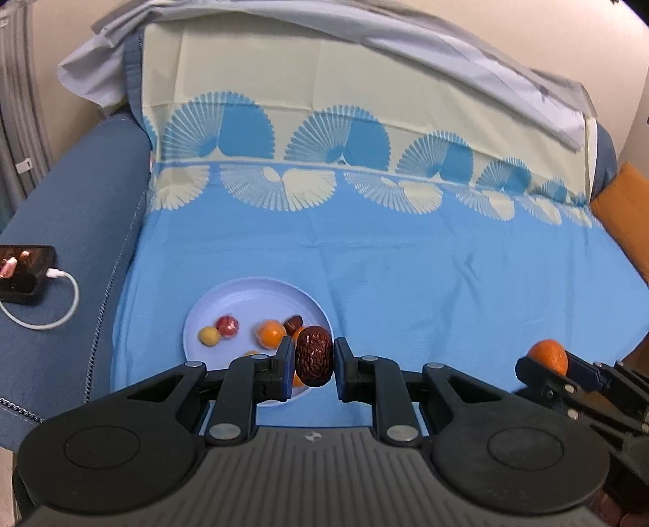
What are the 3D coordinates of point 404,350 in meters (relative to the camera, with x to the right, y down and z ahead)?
(0.131, 0.118, 0.425)

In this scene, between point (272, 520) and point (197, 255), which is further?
point (197, 255)

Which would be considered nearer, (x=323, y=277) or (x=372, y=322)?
(x=372, y=322)

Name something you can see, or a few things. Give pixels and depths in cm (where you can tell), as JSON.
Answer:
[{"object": "grey sheet", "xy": [370, 28], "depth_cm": 51.1}, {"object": "pale blue plate", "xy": [243, 296], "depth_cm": 44.1}, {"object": "dark blue armrest", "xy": [73, 227], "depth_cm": 30.6}, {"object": "blue patterned cloth", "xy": [406, 264], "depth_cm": 56.0}, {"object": "phone", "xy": [24, 272]}, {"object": "wrinkled dark red date", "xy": [314, 361], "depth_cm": 13.4}]

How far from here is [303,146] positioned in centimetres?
68.1

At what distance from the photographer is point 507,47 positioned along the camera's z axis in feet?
2.146

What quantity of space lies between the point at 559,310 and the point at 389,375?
0.701 meters

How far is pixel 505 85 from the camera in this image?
638 millimetres

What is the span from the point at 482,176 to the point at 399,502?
1.008 metres

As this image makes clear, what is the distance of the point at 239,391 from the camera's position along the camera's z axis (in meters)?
0.078

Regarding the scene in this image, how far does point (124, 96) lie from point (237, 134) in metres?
0.323

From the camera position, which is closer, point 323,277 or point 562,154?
point 323,277

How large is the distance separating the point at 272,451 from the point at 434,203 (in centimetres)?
77.3

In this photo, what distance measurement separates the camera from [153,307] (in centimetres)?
40.5

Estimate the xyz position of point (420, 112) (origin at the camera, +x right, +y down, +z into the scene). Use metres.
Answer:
(0.274, -0.416, 0.683)

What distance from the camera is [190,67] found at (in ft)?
1.656

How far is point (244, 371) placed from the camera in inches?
3.58

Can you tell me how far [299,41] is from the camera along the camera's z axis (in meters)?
0.527
